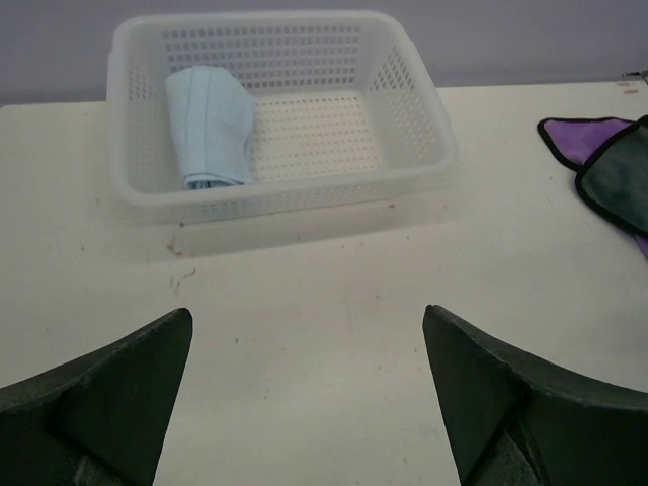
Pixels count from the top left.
Query: Which one is closer to the lens, the surface at 200,377 or the surface at 196,66, in this image? Reply in plain English.
Result: Pretty sure it's the surface at 200,377.
Query: Are the camera and the surface at 304,329 separated by more than 90 cm? (yes/no)
Result: No
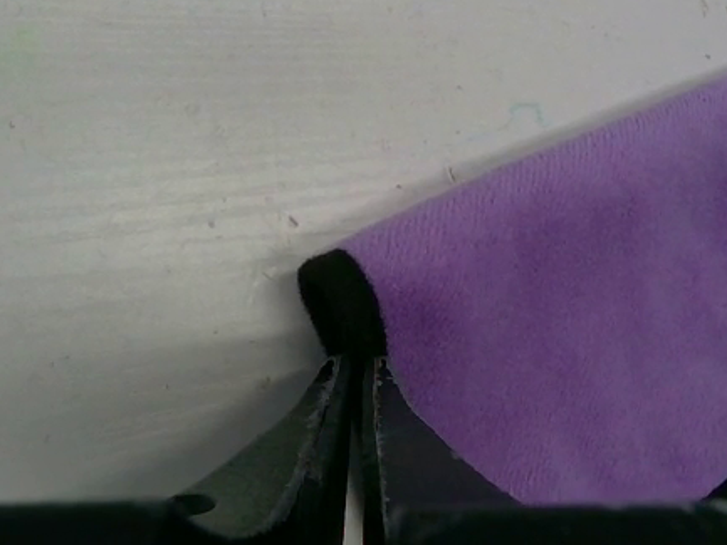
Query: Which one is closer to the lens, the surface at 605,279 or the surface at 64,183, in this image? Reply in plain English.
Result: Pretty sure it's the surface at 64,183.
Query: Are the camera and the surface at 677,255 separated by more than 10 cm? (yes/no)
Result: Yes
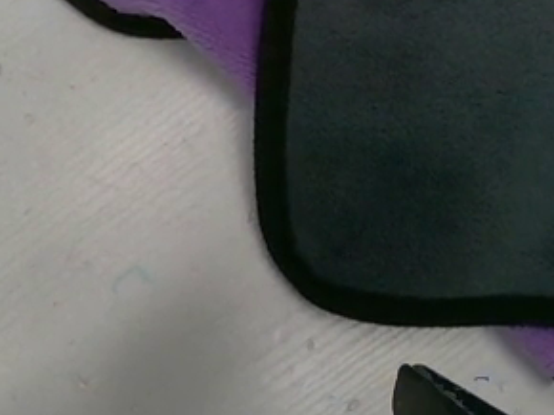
Query: Are the camera and the surface at 274,144 separated by more than 49 cm? (yes/no)
Result: No
